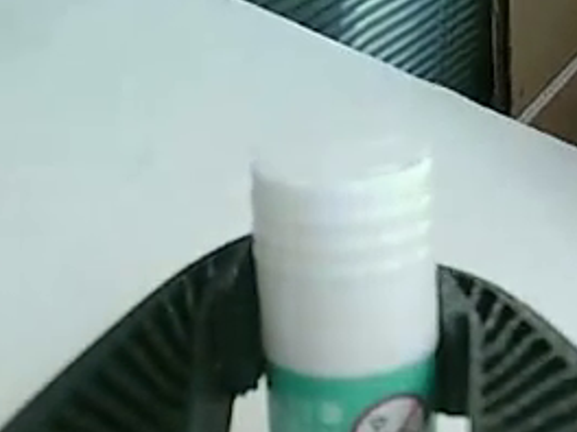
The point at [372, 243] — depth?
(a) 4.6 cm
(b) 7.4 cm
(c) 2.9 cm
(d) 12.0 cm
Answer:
d
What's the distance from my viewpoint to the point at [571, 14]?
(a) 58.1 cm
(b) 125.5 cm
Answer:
b
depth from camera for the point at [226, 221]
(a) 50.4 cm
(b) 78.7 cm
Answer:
a
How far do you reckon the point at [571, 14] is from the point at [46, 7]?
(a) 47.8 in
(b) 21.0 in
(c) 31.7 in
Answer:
c
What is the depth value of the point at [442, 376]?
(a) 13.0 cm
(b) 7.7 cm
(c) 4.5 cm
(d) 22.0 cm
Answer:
a
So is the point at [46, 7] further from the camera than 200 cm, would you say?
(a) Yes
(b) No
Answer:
b
